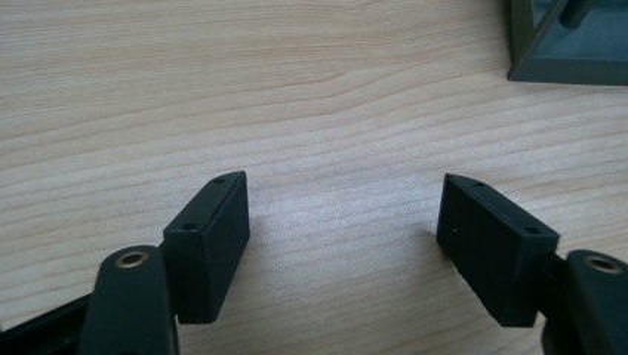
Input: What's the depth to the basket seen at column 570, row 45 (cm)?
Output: About 13.5 cm from the camera.
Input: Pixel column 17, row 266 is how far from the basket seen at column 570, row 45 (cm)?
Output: Around 22.6 cm.
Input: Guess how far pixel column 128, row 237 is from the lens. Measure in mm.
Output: 111 mm or so.
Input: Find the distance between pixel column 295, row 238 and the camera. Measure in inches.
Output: Looks like 4.4 in.
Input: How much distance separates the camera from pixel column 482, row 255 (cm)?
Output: 7.4 cm.
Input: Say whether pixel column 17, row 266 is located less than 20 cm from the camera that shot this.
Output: Yes
